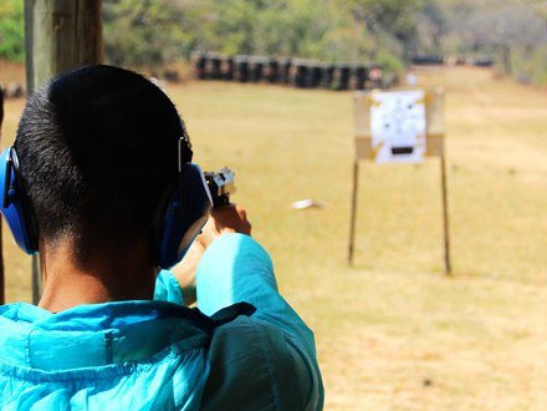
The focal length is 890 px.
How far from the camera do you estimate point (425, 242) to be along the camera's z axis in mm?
9042

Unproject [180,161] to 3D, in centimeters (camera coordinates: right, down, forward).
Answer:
(-12, -6, 118)

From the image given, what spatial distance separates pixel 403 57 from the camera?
55942 millimetres

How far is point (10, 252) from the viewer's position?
775 cm

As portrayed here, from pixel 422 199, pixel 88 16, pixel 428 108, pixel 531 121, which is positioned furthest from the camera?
pixel 531 121

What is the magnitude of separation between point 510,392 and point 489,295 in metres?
2.20

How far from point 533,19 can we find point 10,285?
66.1m

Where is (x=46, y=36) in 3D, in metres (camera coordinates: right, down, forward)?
(-0.71, -0.53, 2.77)

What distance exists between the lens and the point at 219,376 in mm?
1120

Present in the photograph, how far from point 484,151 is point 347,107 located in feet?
37.7

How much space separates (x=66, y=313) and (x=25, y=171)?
8.0 inches

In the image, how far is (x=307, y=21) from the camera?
43.3 m

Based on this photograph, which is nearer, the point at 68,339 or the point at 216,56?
the point at 68,339

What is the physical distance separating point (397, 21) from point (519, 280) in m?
47.1

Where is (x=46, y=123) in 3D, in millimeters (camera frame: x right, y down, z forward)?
(-295, -106, 1150)

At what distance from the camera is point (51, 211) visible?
115 centimetres

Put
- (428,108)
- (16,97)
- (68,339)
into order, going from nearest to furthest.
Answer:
(68,339) < (428,108) < (16,97)

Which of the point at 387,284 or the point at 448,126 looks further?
the point at 448,126

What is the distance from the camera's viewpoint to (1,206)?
1184 mm

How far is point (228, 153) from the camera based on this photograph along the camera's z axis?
1502 cm

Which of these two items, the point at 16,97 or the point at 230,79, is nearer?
the point at 16,97

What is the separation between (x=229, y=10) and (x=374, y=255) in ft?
113

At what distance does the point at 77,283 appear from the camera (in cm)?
115
